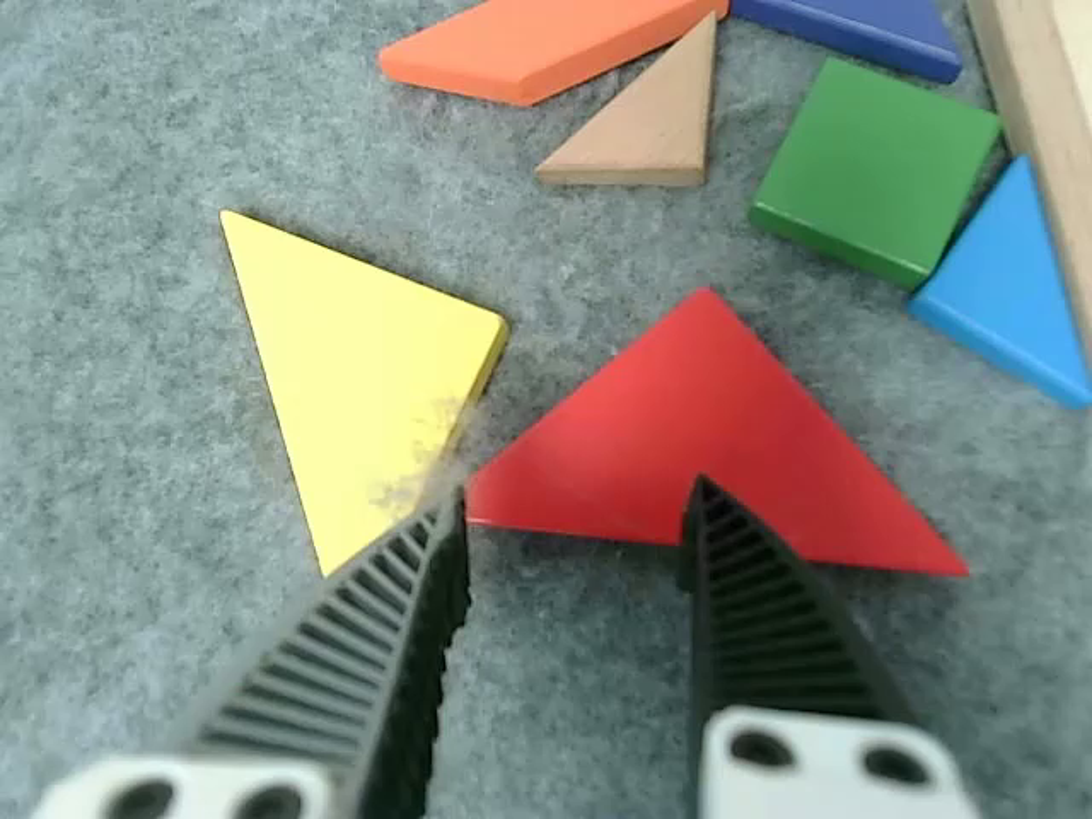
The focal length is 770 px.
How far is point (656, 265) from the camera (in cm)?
14.6
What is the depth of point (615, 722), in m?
0.13
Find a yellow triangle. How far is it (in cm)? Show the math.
Pixel: (360, 374)
Opposite edges: (269, 394), (505, 327)
Apparent span = sqrt((505 - 269)^2 + (394 - 327)^2) = 245 px
Real span ≈ 4.4 cm
Distance from the camera = focal length * real span / apparent span = 770 * 4.4 / 245 = 13.8 cm
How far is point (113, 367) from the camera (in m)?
0.15
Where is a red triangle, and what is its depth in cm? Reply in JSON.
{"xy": [705, 437], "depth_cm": 13.1}
